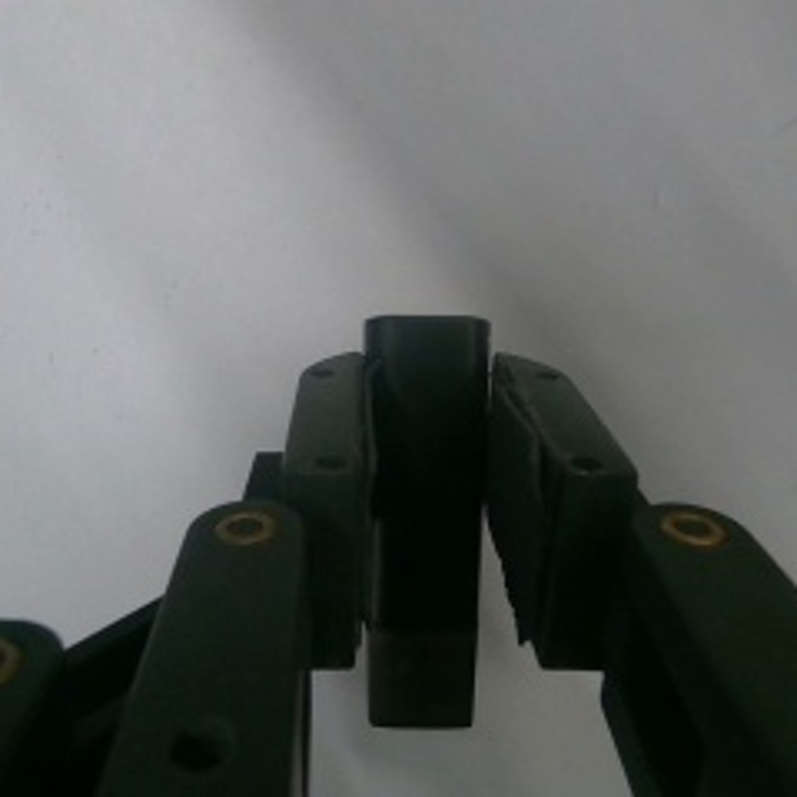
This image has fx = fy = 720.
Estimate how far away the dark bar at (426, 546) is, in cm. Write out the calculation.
True size ≈ 5.5 cm
Opposite edges: (426, 320), (426, 725)
Size in the image = 725 - 320 = 405 px
Distance from the camera = focal length · true size / size in the image = 720 · 5.5 / 405 = 9.8 cm
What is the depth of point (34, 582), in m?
0.127
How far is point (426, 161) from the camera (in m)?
0.143
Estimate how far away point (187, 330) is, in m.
0.136
